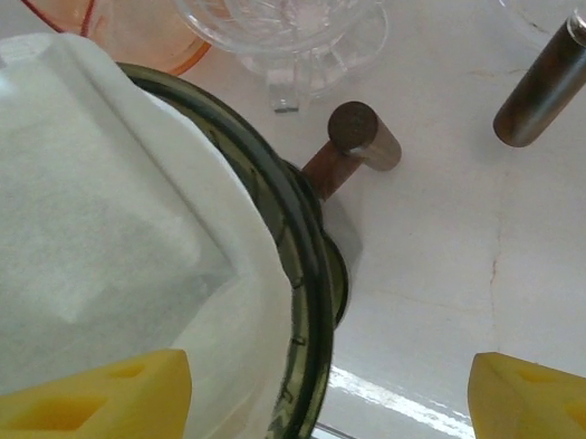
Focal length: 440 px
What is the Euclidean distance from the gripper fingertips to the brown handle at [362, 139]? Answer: 9.1 centimetres
